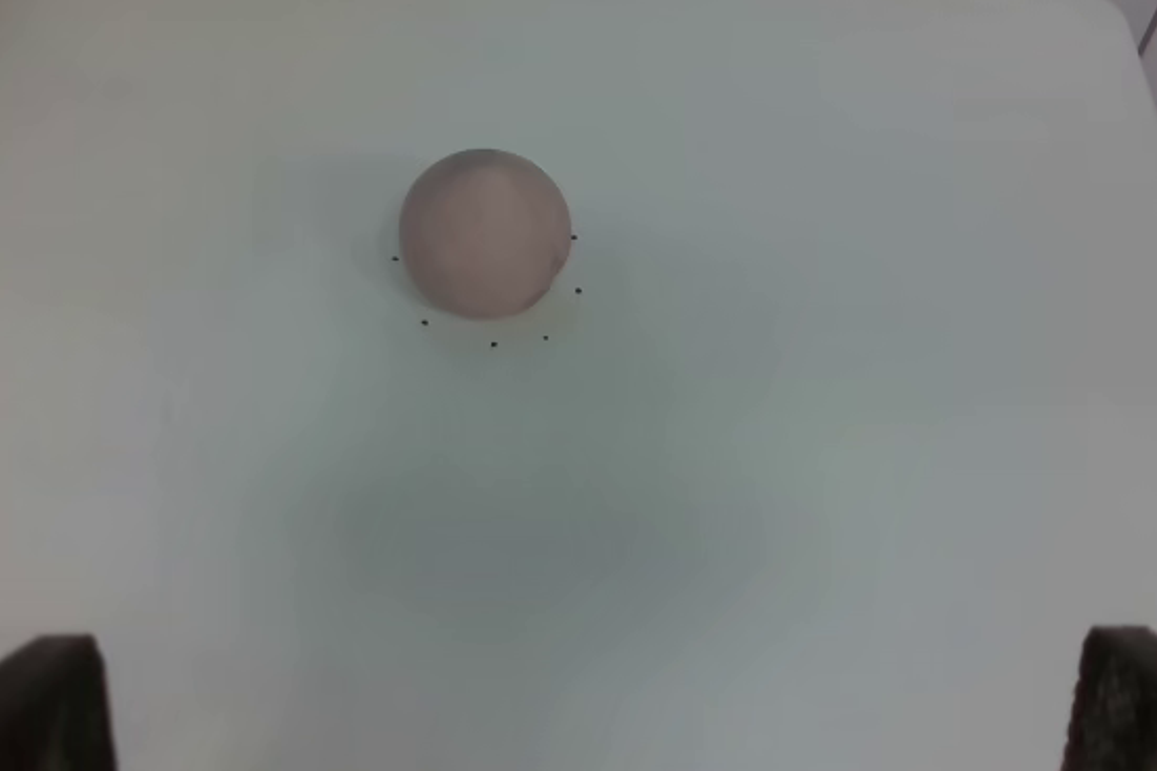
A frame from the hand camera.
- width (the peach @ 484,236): 0.065 meters
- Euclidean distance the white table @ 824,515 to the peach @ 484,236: 0.159 meters
